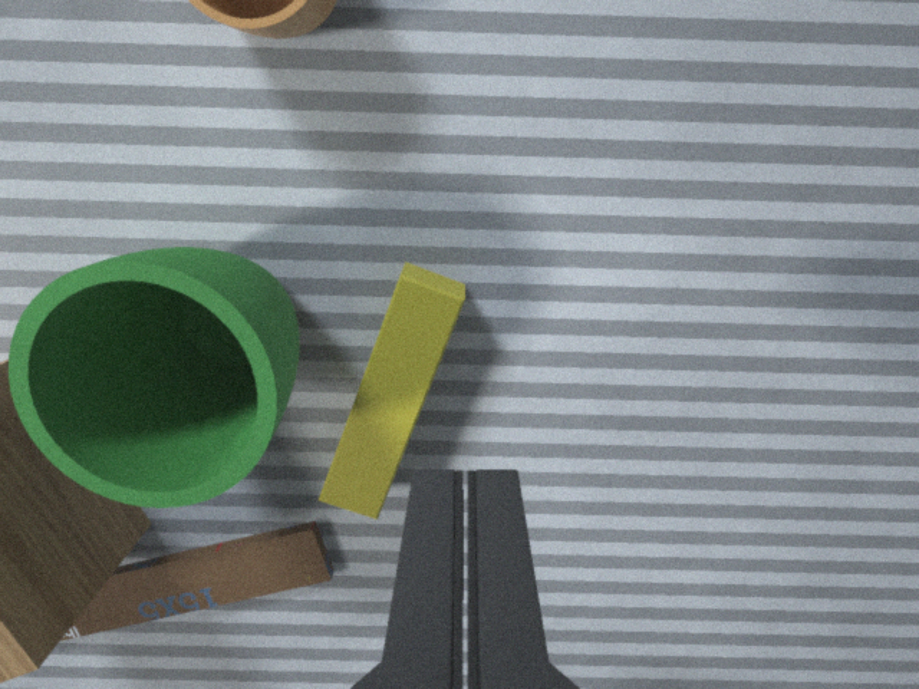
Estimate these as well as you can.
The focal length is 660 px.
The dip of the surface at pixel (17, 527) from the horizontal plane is 90°.
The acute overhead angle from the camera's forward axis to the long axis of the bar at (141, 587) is 76°.
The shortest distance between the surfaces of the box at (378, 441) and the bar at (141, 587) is 0.020m.
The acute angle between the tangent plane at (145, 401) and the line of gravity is 9°.
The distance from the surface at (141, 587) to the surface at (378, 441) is 0.107m.
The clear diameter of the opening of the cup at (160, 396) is 0.050m.
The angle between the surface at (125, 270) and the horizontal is 0°.
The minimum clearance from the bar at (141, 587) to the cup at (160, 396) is 0.053m.
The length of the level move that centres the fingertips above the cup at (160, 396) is 0.070m.
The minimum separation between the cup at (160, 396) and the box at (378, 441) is 0.019m.
